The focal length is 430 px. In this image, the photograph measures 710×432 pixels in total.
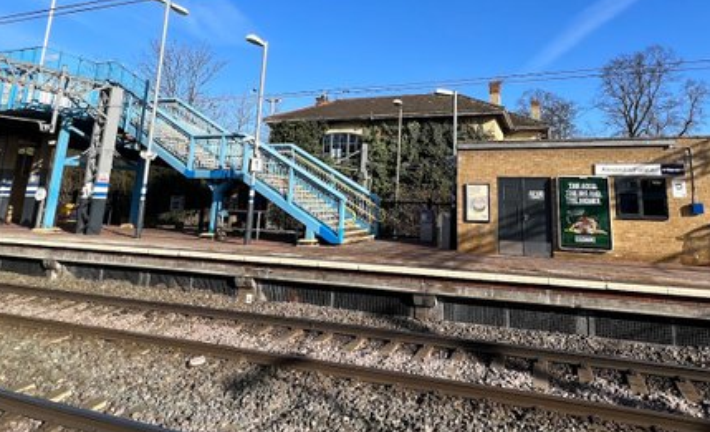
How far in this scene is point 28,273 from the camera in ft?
44.8

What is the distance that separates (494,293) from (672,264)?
26.5 ft

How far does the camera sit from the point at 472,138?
25.0 m

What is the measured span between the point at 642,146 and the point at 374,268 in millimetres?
9861

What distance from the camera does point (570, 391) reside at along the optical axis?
5.09 metres

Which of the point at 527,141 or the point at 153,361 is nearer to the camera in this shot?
the point at 153,361

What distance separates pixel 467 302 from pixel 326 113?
2461 cm

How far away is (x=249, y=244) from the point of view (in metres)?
15.2

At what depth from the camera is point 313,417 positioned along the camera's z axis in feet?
15.2

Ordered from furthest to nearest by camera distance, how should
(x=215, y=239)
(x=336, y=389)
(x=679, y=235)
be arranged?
(x=215, y=239) > (x=679, y=235) > (x=336, y=389)

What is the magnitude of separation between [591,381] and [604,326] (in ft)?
7.68

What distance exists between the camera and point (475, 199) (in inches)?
569

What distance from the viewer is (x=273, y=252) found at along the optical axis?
12593mm

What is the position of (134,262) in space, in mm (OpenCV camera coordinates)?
(-5471, 1142, 12051)

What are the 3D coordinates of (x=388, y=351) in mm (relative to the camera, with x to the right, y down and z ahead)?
(544, 2024, 6540)

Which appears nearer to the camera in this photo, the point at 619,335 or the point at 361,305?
the point at 619,335

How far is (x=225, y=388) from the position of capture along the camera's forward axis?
215 inches

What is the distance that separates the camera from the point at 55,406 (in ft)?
15.2

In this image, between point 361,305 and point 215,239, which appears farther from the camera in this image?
point 215,239

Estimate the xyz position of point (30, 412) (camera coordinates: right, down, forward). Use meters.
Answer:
(-3.02, 1.86, 4.73)

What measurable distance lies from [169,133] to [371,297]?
45.4ft

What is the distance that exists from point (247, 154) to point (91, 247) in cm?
587

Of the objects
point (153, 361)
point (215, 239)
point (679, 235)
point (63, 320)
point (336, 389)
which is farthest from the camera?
point (215, 239)
